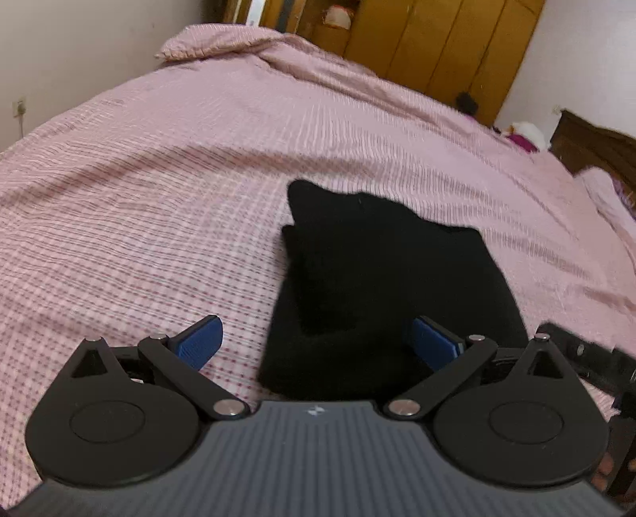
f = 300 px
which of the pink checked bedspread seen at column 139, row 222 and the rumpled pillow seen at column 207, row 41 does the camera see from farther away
rumpled pillow
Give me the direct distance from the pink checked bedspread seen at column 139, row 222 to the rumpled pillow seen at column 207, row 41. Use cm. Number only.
77.2
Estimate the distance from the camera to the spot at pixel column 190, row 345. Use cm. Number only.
10.8
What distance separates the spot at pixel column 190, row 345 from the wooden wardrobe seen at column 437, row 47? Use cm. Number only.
312.3
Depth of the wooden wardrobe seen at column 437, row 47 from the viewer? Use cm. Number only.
218.9
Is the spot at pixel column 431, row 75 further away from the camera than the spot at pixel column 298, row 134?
Yes
